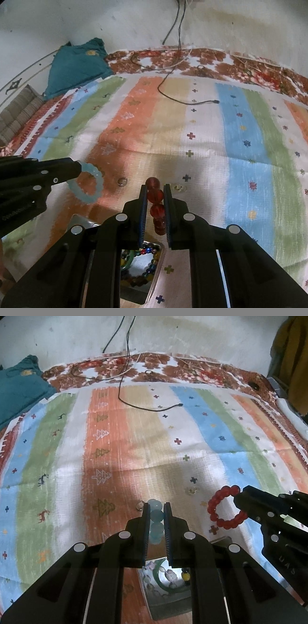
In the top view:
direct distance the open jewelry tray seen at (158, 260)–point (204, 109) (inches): 15.6
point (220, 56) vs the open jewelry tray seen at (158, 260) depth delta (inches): 17.2
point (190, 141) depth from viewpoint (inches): 12.9
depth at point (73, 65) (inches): 25.1
